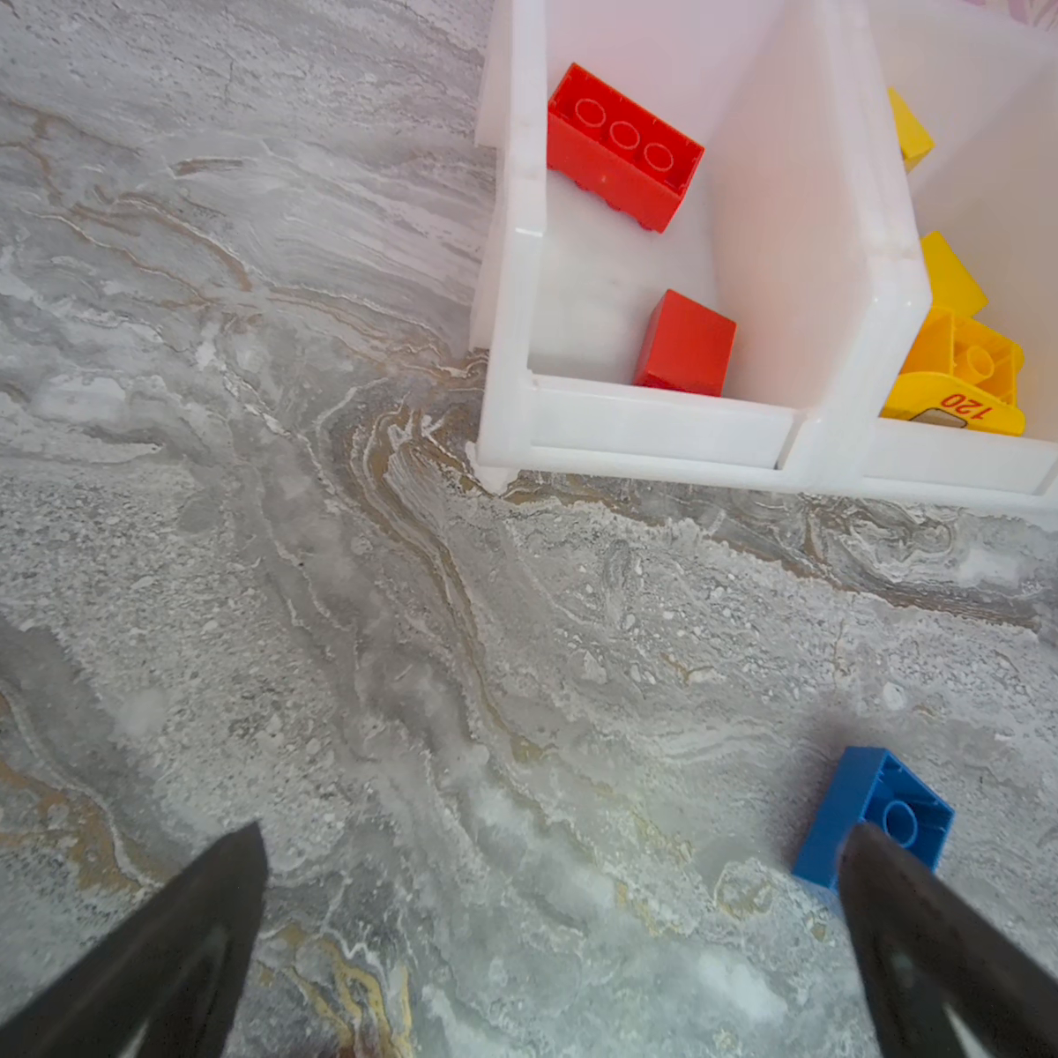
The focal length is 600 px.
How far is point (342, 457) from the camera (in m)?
0.201
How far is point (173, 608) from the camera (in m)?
0.176
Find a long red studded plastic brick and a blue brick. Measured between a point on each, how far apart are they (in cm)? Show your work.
Long red studded plastic brick: pixel (614, 148), depth: about 24.1 cm
Blue brick: pixel (879, 795), depth: about 20.5 cm
Gap across the image: about 24.6 cm
Depth gap = 24.1 - 20.5 = 3.6 cm
Distance = sqrt(gap across the image^2 + depth gap^2) = sqrt(24.6^2 + 3.6^2) = 24.9 cm
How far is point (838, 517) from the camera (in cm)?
25.0
